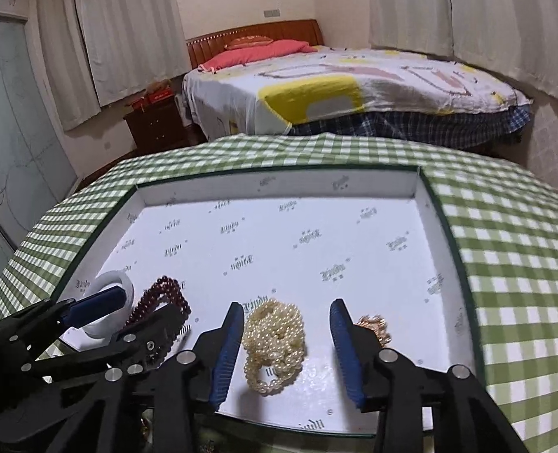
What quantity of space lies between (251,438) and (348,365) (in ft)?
0.258

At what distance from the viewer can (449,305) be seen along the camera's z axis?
12.7cm

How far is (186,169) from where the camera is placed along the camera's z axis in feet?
1.168

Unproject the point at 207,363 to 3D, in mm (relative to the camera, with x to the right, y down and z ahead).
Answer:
(-25, 46, 74)

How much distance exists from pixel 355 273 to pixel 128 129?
8.384ft

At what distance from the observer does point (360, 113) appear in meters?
0.481

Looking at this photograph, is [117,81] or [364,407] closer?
[364,407]

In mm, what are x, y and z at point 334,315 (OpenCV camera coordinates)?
(26, 41, 110)

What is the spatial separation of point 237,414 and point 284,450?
34 mm

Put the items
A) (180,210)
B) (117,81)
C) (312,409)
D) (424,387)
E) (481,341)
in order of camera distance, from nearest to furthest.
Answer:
(424,387) < (481,341) < (312,409) < (180,210) < (117,81)

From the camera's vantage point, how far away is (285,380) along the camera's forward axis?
123mm

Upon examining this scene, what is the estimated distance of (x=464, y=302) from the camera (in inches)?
4.31

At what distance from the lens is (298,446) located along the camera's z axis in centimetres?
9.4

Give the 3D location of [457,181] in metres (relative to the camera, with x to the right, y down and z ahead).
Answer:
(0.198, -0.055, 0.228)

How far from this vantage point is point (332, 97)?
454 mm

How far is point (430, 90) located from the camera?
21.20 inches

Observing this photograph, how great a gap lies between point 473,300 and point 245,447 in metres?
0.148

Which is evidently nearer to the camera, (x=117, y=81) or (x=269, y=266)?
(x=269, y=266)

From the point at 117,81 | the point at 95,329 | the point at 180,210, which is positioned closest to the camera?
the point at 95,329

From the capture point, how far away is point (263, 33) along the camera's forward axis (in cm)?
195.5

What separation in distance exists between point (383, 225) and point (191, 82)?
1.832 metres

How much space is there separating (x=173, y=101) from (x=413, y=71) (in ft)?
5.903

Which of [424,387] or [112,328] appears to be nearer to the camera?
[424,387]
